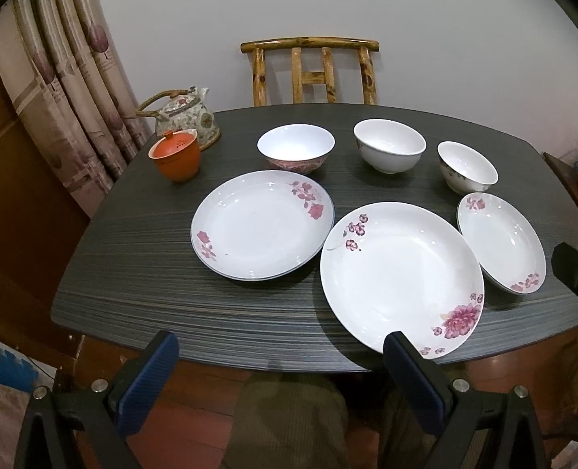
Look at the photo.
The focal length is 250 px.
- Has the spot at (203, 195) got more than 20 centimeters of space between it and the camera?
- yes
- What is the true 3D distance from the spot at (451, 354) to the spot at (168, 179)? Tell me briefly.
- I get 46.3 centimeters.
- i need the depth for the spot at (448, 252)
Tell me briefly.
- Around 23.6 centimeters.
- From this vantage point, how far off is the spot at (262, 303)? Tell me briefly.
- The spot at (262, 303) sits about 22.6 centimeters away.
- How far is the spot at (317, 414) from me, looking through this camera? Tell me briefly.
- Roughly 20.1 centimeters from the viewpoint.
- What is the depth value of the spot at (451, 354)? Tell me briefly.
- I'd estimate 17.5 centimeters.
